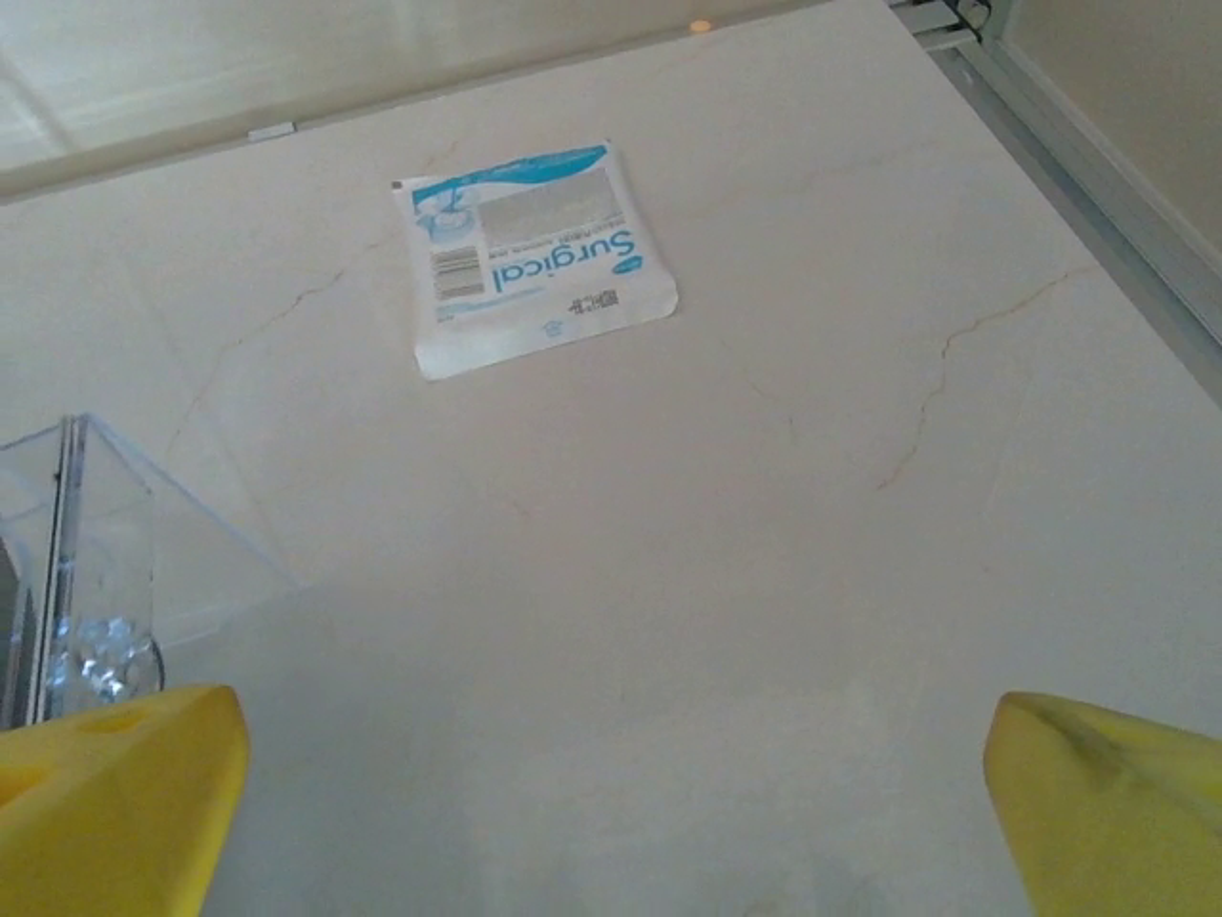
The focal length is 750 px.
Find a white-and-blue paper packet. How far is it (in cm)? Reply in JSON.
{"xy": [533, 258], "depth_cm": 29.9}
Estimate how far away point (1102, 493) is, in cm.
22.2
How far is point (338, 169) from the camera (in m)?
0.35
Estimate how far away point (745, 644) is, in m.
0.21
